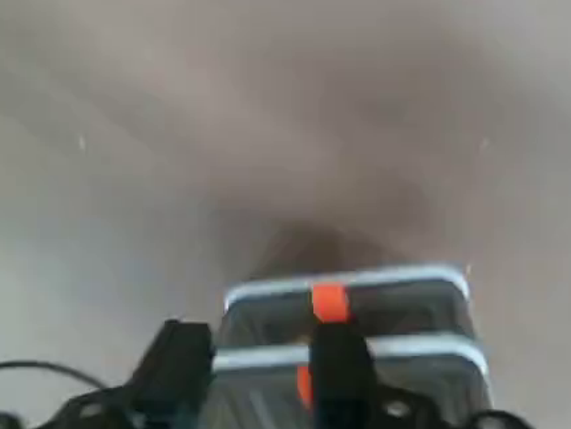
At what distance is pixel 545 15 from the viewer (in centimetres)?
18.9

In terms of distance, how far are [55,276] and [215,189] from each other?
0.403 feet

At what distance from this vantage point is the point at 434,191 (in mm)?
238

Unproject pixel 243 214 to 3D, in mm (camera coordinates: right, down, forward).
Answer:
(-21, 0, 262)

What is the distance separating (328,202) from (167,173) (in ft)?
0.27

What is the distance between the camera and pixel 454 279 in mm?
256

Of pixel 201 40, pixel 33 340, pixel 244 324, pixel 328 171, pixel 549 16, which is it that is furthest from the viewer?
pixel 33 340

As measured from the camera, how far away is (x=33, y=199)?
0.911ft

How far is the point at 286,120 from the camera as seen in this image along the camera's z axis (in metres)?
0.23

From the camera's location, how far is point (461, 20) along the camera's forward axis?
195mm

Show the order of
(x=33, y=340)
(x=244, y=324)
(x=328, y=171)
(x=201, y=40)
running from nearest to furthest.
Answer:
1. (x=201, y=40)
2. (x=328, y=171)
3. (x=244, y=324)
4. (x=33, y=340)

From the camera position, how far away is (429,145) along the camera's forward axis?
22.6 centimetres

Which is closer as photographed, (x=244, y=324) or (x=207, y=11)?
(x=207, y=11)

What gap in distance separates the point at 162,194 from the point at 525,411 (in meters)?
0.24

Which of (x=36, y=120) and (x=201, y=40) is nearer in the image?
(x=201, y=40)

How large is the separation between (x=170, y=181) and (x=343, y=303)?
0.340ft

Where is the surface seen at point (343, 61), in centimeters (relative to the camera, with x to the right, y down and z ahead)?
(2.4, -6.4, 21.1)

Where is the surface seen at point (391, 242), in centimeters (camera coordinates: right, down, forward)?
(5.3, 1.4, 25.7)

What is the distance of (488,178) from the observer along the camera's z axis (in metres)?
0.23

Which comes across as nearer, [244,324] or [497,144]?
[497,144]

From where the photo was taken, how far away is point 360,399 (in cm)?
10.6

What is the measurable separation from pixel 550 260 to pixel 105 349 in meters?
0.27
